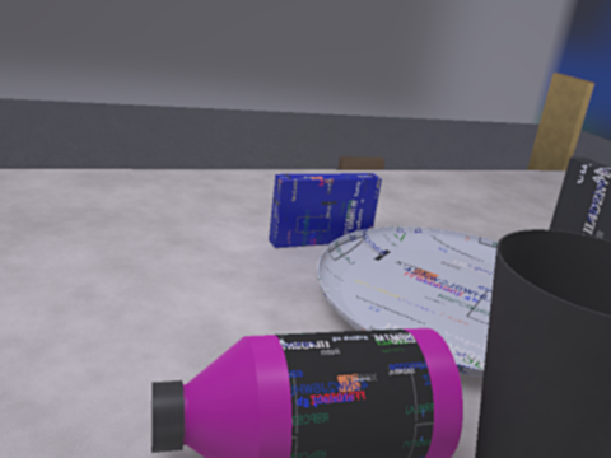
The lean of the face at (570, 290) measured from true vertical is 8 deg.
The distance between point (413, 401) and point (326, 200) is 27.6cm.
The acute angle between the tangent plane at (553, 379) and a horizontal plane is 82 deg.
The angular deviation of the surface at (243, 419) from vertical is 26 deg.
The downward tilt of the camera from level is 23 deg.
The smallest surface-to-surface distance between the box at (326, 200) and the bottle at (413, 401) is 20.6cm.
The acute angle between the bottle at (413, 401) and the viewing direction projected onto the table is 74 deg.
